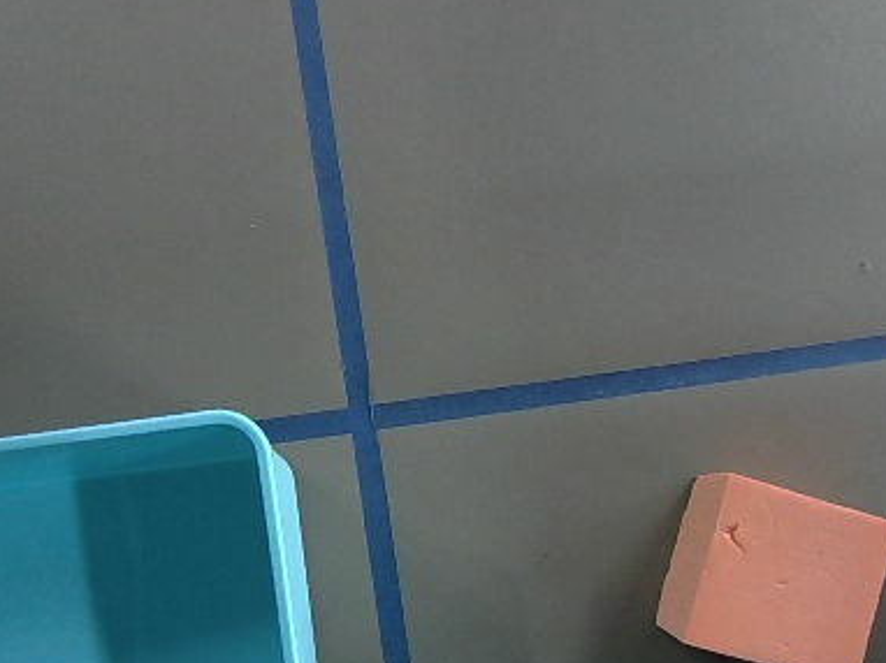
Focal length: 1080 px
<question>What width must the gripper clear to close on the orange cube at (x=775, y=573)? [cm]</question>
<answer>My estimate is 7.3 cm.</answer>
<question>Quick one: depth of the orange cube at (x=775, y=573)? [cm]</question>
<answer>About 36.8 cm.</answer>
